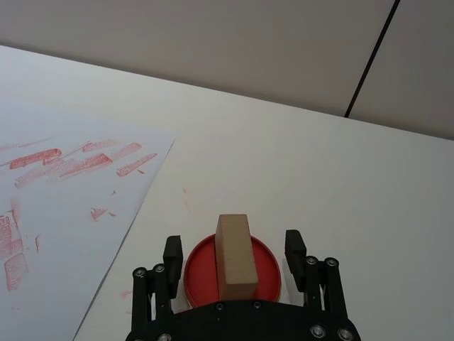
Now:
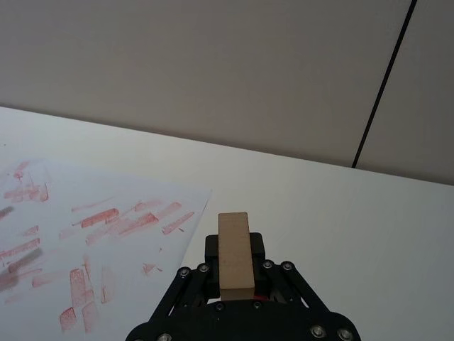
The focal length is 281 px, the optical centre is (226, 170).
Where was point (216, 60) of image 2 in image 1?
out of view
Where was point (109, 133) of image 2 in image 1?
[53, 68]
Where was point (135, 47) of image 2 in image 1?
out of view
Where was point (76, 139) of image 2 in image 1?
[9, 71]
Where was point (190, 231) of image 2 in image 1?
[151, 174]
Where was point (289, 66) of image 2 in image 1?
out of view
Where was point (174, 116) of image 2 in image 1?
[134, 49]
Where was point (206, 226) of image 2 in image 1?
[171, 169]
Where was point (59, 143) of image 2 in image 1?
out of view
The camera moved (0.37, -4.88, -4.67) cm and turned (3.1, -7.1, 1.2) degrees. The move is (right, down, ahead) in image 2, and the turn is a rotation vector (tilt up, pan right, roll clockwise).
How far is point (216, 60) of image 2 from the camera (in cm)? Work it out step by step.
Match in image 1: out of view, so can't triangulate
Estimated depth ≈ 32.8 cm
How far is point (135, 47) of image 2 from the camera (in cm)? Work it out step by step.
Match in image 1: out of view, so can't triangulate
Estimated depth ≈ 35.3 cm
